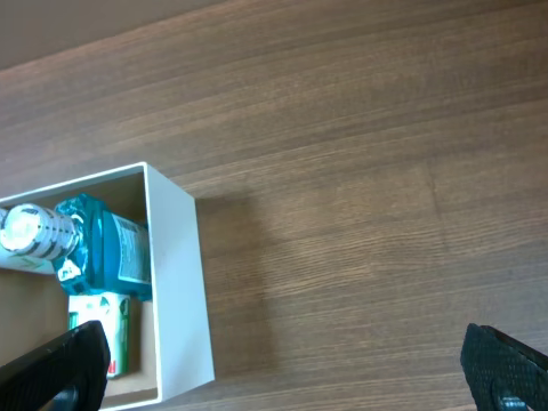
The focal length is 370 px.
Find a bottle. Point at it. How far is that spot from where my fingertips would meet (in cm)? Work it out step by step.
Where the fingertips would meet: pixel (293, 340), depth: about 9.5 cm
Bottle: pixel (90, 241), depth: about 26.3 cm
Forward = object depth - fingertip depth = 26.3 - 9.5 = 16.8 cm
Right of the fingertips: about -14.5 cm
Down from the fingertips: about -0.8 cm
Total distance = sqrt(forward^2 + right^2 + down^2) = sqrt(16.8^2 + (-14.5)^2 + (-0.8)^2) = 22.2 cm
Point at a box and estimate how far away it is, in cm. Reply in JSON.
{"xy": [5, 317], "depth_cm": 34.8}
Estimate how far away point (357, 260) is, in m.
0.360
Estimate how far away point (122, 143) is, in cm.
44.5
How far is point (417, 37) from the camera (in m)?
0.424
